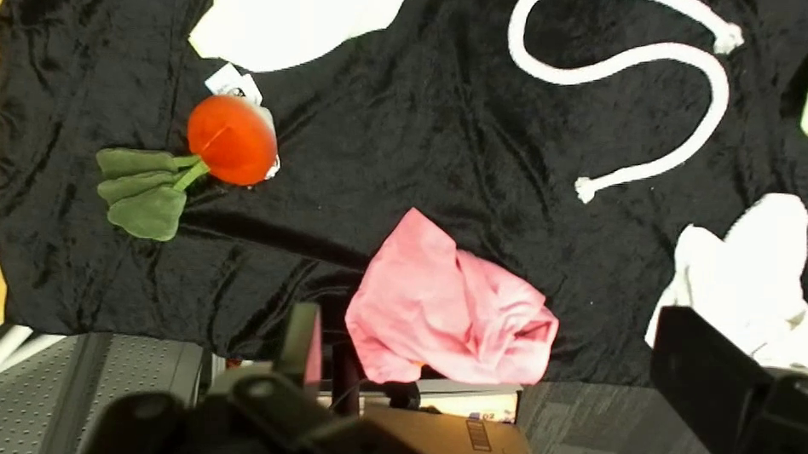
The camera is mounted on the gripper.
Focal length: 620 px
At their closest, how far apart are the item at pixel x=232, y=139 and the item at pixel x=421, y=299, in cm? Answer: 15.3
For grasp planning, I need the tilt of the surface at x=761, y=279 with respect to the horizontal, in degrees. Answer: 7
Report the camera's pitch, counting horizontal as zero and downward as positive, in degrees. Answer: 62
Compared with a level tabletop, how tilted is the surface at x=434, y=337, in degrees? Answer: 34
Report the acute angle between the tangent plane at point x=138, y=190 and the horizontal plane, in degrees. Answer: 29
